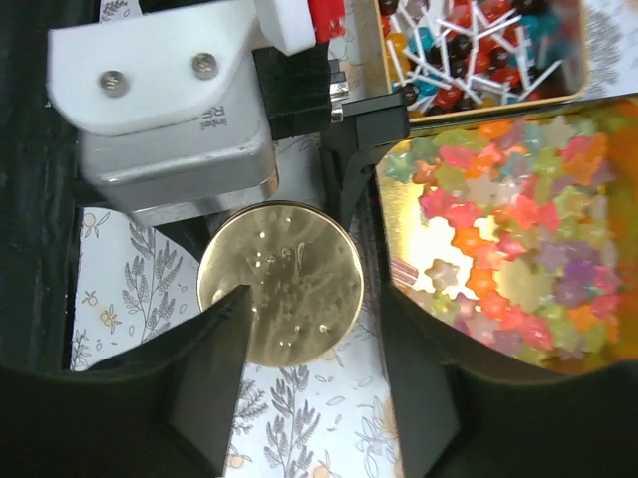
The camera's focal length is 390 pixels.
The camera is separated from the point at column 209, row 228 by 10 inches.
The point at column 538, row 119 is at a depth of 10 inches.
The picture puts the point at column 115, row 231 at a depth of 10 inches.
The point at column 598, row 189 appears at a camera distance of 10 inches.
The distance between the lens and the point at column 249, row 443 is 11 inches.
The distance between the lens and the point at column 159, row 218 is 4 inches.
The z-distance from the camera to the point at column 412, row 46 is 9 inches.
